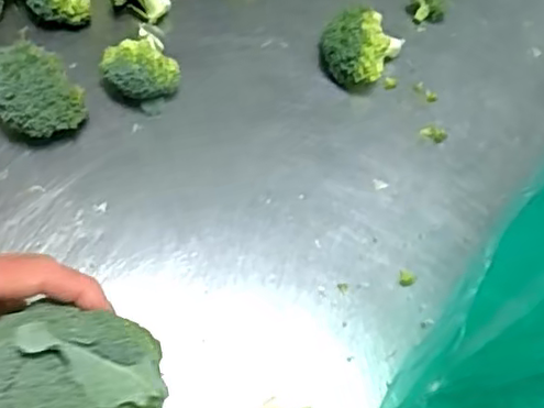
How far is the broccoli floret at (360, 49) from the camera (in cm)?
50.1
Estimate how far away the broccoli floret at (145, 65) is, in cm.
49.4
